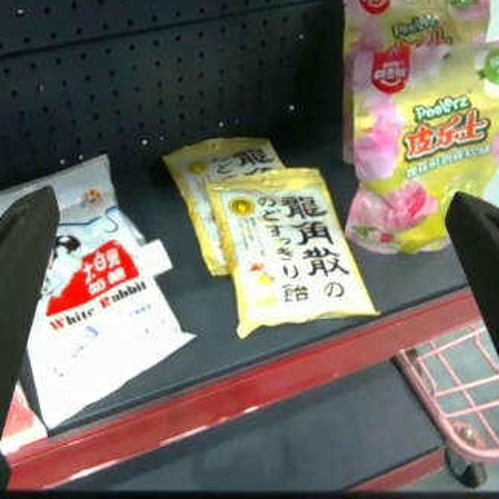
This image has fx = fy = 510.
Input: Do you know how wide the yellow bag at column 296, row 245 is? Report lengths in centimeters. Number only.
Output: 11.9
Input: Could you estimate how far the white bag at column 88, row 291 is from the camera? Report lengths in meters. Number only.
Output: 0.436
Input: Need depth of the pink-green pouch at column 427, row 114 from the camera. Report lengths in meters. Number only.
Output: 0.437
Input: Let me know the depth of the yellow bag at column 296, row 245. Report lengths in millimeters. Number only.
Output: 494
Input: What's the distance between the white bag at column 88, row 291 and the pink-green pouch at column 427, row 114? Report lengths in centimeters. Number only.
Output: 33.1
